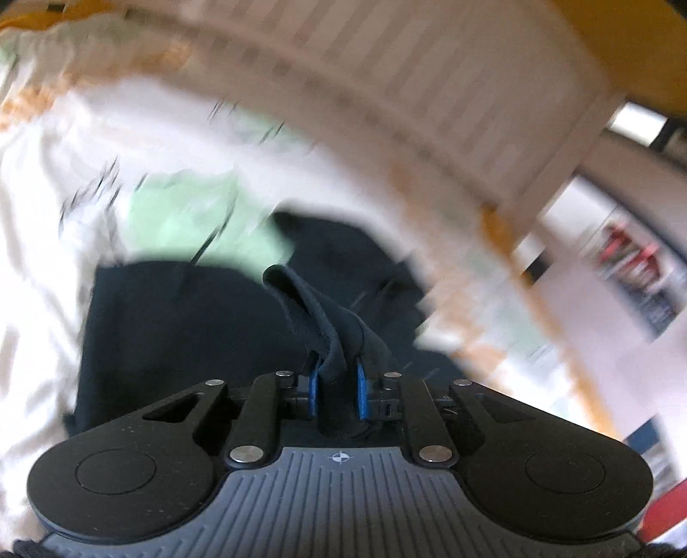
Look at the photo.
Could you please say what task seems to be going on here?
Handling or folding dark fabric
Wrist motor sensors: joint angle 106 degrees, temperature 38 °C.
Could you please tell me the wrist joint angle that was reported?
106 degrees
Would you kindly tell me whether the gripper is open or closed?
The gripper is closed on some fabric.
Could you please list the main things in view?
A gripper, dark fabric, a patterned sheet
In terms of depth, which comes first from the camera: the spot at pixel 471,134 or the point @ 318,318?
The point @ 318,318
